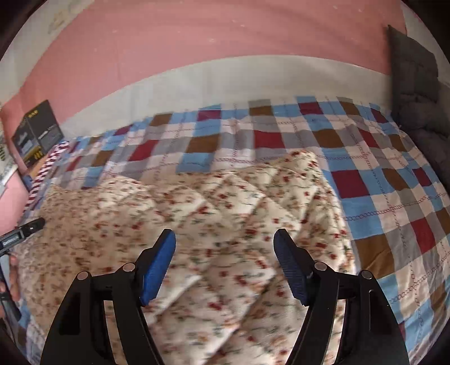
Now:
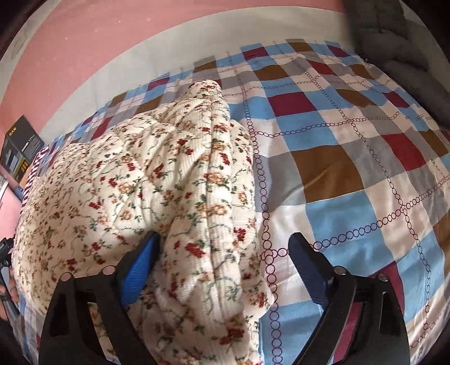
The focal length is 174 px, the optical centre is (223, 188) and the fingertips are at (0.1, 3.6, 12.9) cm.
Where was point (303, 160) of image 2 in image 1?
[362, 249]
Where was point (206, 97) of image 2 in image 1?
[317, 181]
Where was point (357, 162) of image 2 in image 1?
[394, 250]
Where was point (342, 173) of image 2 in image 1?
[384, 261]
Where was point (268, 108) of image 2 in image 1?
[333, 186]
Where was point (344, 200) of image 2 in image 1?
[383, 281]
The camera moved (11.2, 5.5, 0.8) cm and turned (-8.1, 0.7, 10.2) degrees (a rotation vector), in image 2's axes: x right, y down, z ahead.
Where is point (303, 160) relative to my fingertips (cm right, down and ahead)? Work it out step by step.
Match in image 1: (362, 249)
Lens distortion: too large to triangulate
Estimated depth ≈ 17.5 cm
Right of the camera ≈ 8.9 cm
Down from the camera ≈ -3.1 cm
Offset = (right, down, depth) − fingertips = (8.9, -3.1, 17.5) − (0.1, 3.6, 12.9) = (8.8, -6.7, 4.6) cm
Would closing now pinch that exact spot? no
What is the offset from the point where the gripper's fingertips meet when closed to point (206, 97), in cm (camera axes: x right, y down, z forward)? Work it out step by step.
Match in image 1: (317, 181)
Lens distortion: too large to triangulate
Estimated depth ≈ 16.2 cm
Right of the camera ≈ -1.8 cm
Down from the camera ≈ -9.5 cm
Offset = (right, down, depth) − fingertips = (-1.8, -9.5, 16.2) − (0.1, 3.6, 12.9) = (-1.9, -13.1, 3.3) cm
Would closing now pinch that exact spot? no
